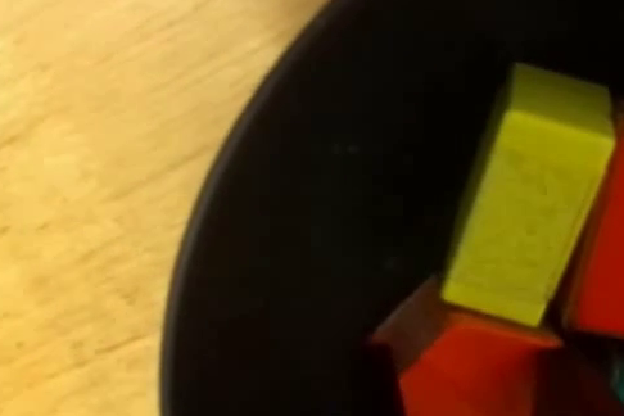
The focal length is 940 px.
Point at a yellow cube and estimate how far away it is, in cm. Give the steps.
Location: (547, 144)
Endpoints: (494, 315), (569, 79)
Size in pixels = √((569 − 494)² + (315 − 79)²) = 248 px
Physical size ≈ 4.1 cm
Depth = focal length × physical size ÷ size in pixels = 940 × 4.1 ÷ 248 = 15.5 cm
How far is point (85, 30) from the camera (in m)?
0.192
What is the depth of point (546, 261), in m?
0.155
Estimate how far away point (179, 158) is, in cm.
19.9
